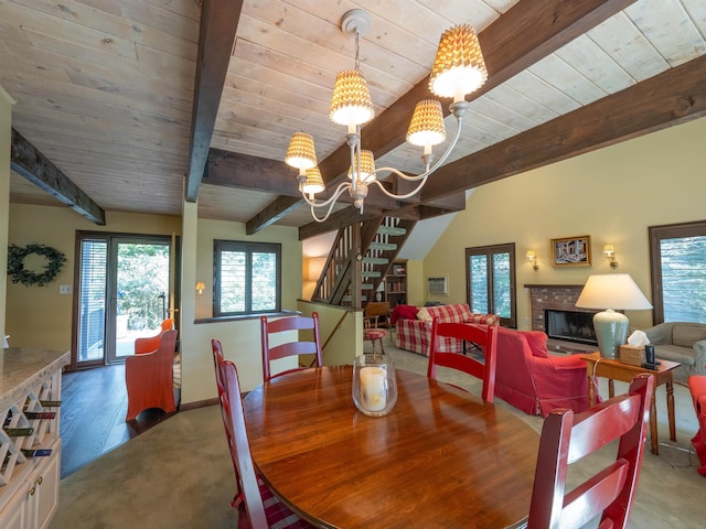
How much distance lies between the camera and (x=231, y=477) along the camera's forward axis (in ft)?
6.89

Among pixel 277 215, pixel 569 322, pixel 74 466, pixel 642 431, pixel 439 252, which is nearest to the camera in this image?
pixel 642 431

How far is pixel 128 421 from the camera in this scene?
294 cm

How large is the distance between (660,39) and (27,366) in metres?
3.12

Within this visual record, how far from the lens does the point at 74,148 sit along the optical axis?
8.14 ft

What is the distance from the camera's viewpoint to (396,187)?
310 cm

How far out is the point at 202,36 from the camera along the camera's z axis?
3.55 ft

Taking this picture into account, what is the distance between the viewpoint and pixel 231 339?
349cm

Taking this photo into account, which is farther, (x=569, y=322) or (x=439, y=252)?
(x=439, y=252)

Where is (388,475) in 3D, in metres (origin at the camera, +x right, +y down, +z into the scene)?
(0.10, 0.58, 0.85)

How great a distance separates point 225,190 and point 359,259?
6.54 ft

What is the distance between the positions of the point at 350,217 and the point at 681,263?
496 centimetres

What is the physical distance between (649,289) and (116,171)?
24.2 ft

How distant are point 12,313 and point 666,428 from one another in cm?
757

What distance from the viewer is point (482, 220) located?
7508 millimetres

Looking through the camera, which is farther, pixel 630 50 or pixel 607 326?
pixel 607 326

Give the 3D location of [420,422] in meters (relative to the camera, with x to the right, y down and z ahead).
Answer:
(0.25, 0.59, 1.17)

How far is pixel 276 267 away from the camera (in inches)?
235

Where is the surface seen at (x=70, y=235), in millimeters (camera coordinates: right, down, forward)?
(-4122, -426, 4547)

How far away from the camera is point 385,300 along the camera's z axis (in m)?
8.53

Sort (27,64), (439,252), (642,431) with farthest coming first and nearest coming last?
(439,252), (27,64), (642,431)

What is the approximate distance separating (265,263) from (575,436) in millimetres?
5764

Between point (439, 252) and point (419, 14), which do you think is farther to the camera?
point (439, 252)
